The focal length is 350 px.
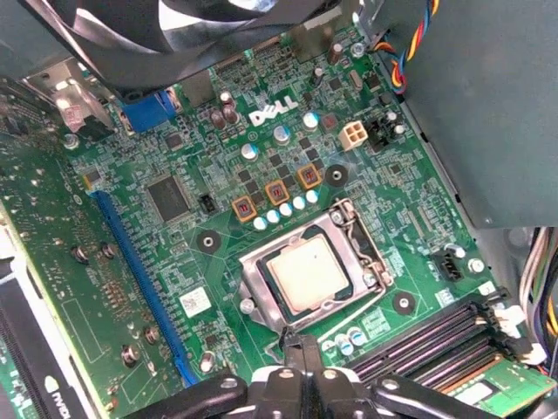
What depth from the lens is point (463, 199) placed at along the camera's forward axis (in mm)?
194

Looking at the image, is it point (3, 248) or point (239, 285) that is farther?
point (239, 285)

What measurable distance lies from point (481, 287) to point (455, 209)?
0.044 meters

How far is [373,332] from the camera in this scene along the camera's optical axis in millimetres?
181

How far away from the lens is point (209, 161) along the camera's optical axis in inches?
7.18

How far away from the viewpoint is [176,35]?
12.4 centimetres

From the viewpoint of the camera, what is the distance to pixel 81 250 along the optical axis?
0.419ft

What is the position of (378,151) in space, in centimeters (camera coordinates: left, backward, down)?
(-5.4, -18.7, -3.4)

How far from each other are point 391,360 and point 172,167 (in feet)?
0.494

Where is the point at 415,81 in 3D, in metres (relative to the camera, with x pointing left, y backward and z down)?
(-0.072, -0.182, -0.070)

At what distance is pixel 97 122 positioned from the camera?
164 mm

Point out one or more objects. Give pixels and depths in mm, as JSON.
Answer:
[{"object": "fan", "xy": [174, 35], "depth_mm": 123}, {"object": "cpu", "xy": [307, 272], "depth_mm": 174}]

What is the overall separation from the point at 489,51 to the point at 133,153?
0.168 m

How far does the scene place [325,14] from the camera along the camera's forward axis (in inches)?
6.12

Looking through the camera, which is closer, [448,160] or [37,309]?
[37,309]

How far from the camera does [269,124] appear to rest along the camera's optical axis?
0.609 ft

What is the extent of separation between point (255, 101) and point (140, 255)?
101mm

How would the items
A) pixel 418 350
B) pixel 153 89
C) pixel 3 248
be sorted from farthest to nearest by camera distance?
pixel 418 350 → pixel 153 89 → pixel 3 248
